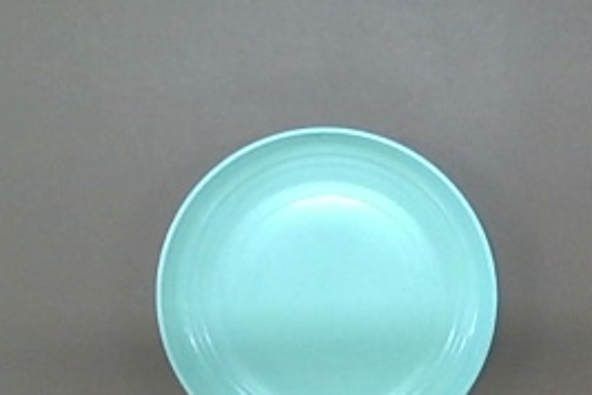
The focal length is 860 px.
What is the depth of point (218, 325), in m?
0.517
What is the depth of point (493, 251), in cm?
52.3
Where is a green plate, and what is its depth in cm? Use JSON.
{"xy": [327, 296], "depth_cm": 51.9}
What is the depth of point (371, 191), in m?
0.509
